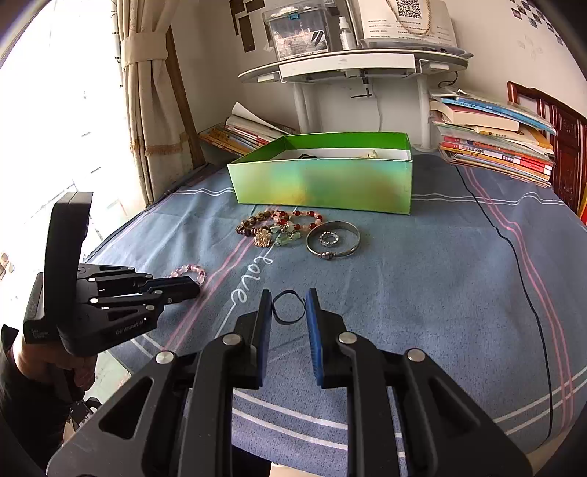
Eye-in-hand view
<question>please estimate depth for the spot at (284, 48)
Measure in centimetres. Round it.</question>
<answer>Looks like 40cm.</answer>
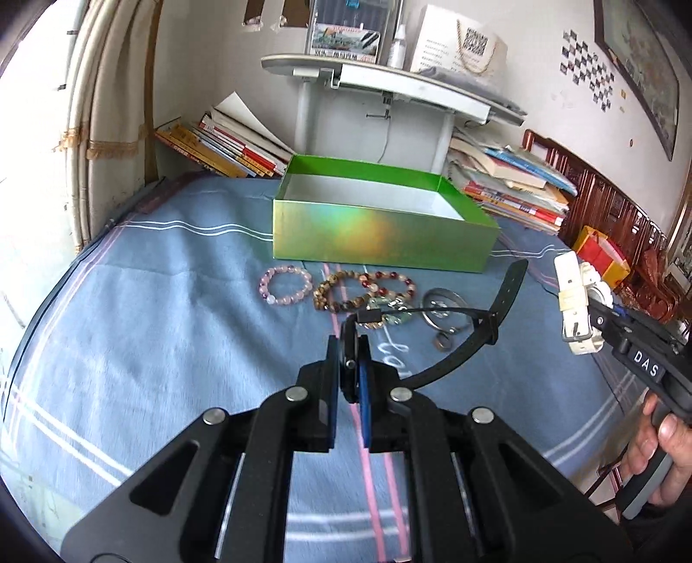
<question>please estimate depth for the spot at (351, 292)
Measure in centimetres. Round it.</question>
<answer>Looks like 27cm.</answer>
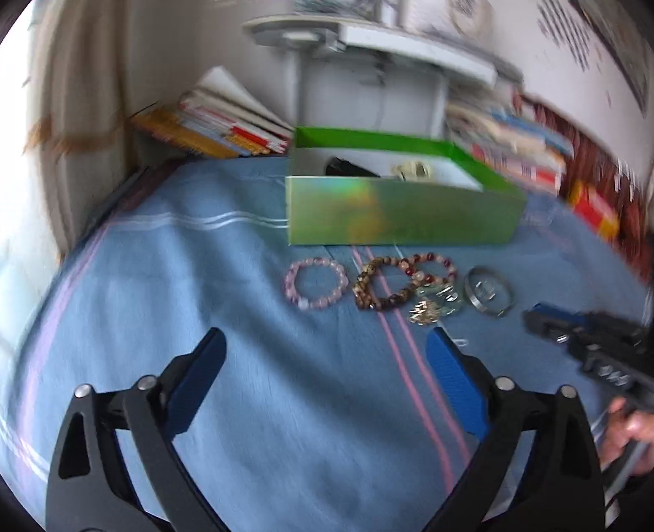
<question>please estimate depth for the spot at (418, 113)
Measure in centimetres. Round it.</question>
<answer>Looks like 55cm.</answer>
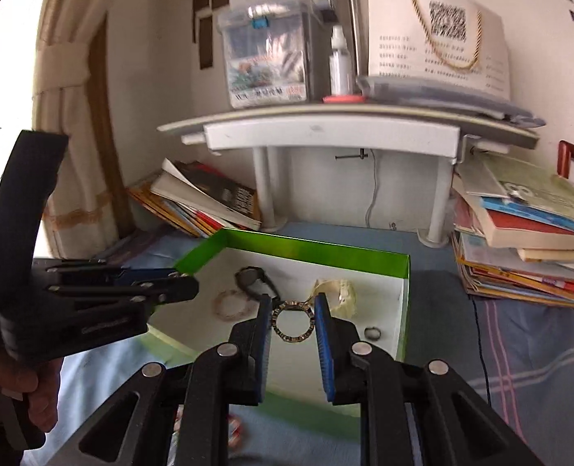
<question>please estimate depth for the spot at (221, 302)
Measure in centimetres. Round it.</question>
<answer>Looks like 33cm.</answer>
